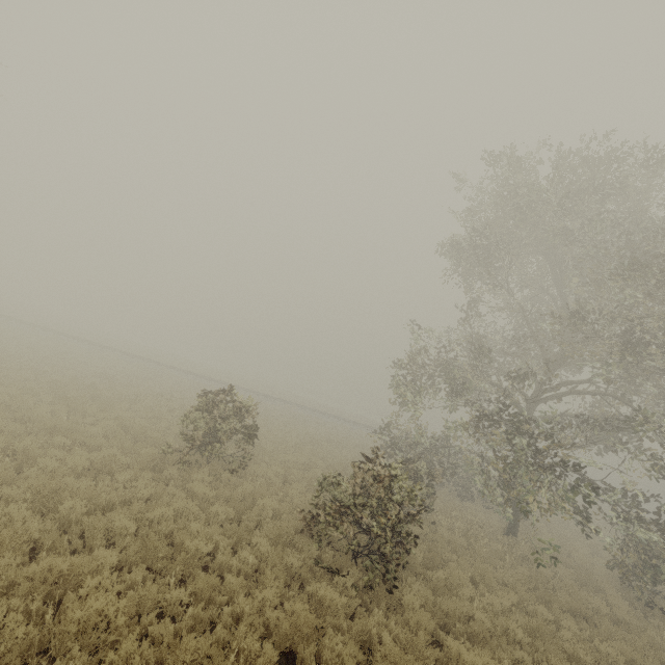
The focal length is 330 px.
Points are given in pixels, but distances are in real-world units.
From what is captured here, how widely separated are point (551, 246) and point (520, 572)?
44.2ft

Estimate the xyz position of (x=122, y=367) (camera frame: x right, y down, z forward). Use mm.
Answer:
(-17976, 2974, 28406)

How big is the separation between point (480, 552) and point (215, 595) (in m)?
9.94

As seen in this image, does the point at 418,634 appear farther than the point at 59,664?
Yes

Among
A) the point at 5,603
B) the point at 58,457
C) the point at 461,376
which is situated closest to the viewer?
the point at 5,603

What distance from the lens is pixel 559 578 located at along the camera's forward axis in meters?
13.1

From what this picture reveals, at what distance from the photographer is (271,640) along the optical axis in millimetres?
5770

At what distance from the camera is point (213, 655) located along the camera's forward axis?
15.8 feet

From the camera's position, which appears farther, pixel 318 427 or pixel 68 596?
pixel 318 427

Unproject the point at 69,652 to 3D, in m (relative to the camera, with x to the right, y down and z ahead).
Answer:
(-3.71, 4.50, 4.68)

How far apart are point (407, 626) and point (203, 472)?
7721 millimetres

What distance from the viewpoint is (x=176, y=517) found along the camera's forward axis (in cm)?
901

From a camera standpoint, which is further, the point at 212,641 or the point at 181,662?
the point at 212,641

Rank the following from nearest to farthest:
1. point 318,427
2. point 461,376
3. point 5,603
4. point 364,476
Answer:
1. point 5,603
2. point 364,476
3. point 461,376
4. point 318,427

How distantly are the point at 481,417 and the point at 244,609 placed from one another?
9712 millimetres

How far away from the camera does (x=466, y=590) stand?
9.02 meters

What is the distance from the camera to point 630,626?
407 inches

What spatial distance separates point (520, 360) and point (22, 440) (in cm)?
2019

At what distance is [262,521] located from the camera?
9.82 m

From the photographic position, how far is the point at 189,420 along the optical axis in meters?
11.6

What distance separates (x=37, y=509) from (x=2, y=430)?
4691 mm

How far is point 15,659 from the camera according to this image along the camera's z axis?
4121 mm
